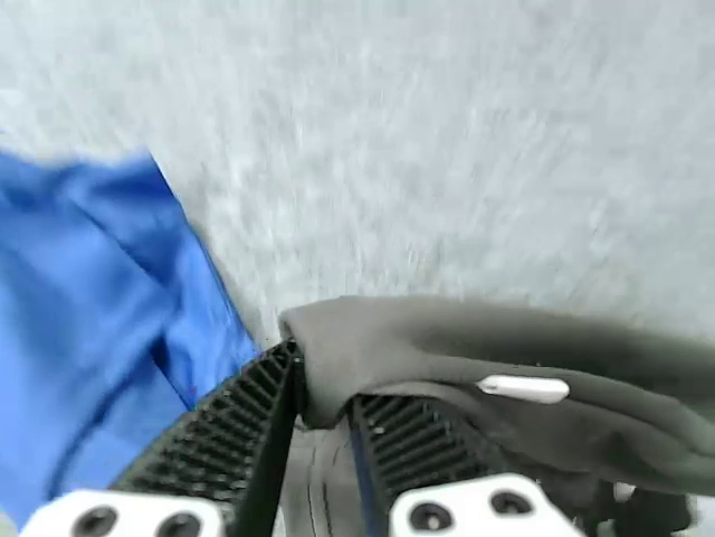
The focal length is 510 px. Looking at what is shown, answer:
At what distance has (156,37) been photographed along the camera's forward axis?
0.342 metres

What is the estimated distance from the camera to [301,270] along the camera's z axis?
269 mm

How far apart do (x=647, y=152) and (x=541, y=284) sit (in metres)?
0.101

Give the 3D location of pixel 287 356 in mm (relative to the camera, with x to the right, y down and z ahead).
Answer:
(-13, 22, 120)

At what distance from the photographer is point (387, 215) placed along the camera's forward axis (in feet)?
0.910

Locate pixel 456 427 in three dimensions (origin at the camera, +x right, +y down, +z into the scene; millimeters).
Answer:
(21, 30, 94)

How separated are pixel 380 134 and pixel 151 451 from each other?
0.243 metres

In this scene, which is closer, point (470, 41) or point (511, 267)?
point (511, 267)

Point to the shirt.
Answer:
(503, 348)

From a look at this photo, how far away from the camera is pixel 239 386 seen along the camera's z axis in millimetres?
107

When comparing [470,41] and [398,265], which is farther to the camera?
[470,41]

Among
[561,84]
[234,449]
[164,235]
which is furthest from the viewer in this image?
[561,84]

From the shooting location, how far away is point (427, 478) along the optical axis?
82mm

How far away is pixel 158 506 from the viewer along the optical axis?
2.81 inches

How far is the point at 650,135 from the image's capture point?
28.5 centimetres

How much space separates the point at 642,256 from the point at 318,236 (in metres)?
0.166

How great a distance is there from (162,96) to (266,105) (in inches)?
2.67

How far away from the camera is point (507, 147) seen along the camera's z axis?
0.289m
